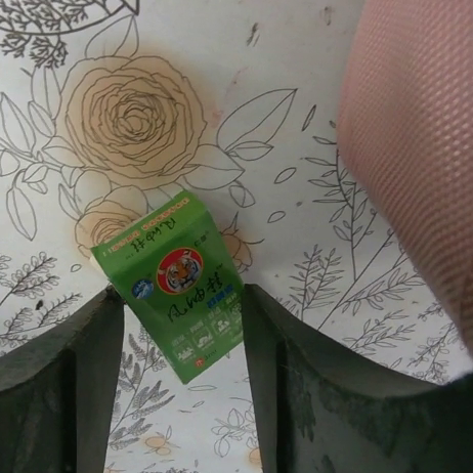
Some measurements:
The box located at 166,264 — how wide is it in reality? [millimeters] 34 millimeters.
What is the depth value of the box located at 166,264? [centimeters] 13 centimeters.
